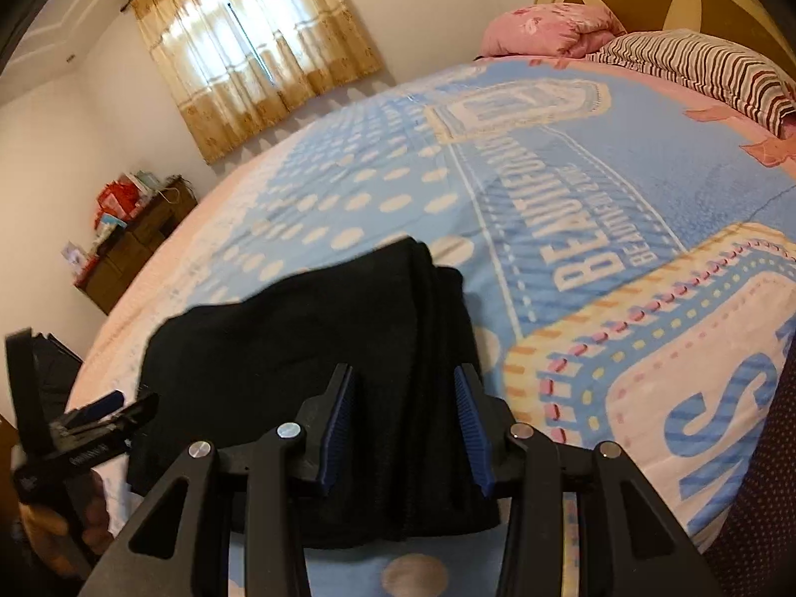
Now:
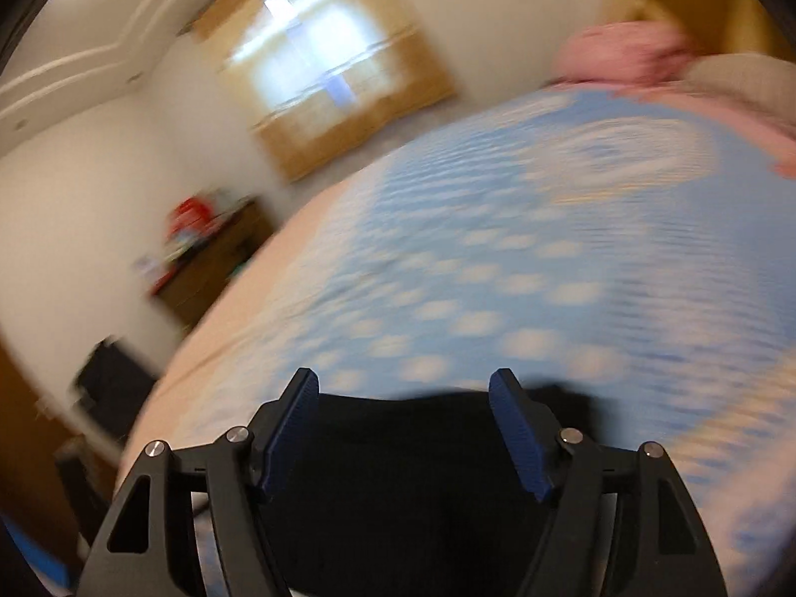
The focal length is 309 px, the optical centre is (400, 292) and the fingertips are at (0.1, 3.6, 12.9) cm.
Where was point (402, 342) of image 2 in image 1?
[282, 264]
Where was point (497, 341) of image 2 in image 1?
[360, 249]
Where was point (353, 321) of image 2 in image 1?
[247, 258]
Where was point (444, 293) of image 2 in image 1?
[325, 222]
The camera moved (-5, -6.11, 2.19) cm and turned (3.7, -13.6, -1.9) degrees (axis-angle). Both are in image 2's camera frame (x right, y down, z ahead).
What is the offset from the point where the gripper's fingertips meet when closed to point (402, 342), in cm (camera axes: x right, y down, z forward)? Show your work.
In image 1: (282, 264)
Lens distortion: small
With the camera's turn undone = (282, 264) rotated by (-3.7, 13.6, 1.9) degrees = (361, 283)
Parallax in y = 283 - 342 = -59 px
Pixels from centre = 283 - 292 = -9 px
Depth = (focal length · move down - pixels from centre · move ahead) / parallax = (309 · (-6.11) - (-9) · 2.19) / (-59) = (-1887.99 - (-19.71)) / (-59) = -1868.28 / (-59) = 31.7 cm
Right of the camera = (x - centre x) · depth / focal length = (402 - 400) · 31.7 / 309 = 0.2 cm
Down from the camera = (y - centre y) · depth / focal length = (342 - 292) · 31.7 / 309 = 5.1 cm
From the fingertips = (right, down, depth) - fingertips = (0.2, 5.1, 31.7) - (0.1, 3.6, 12.9) = (0.1, 1.5, 18.8) cm
Would closing now pinch that exact spot? no
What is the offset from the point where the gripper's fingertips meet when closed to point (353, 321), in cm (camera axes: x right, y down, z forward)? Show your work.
In image 1: (247, 258)
Lens distortion: too large to triangulate
Depth ≈ 38.7 cm
Right of the camera ≈ -6.0 cm
Down from the camera ≈ 3.8 cm
From the fingertips = (right, down, depth) - fingertips = (-6.0, 3.8, 38.7) - (0.1, 3.6, 12.9) = (-6.1, 0.2, 25.8) cm
Would closing now pinch that exact spot? no
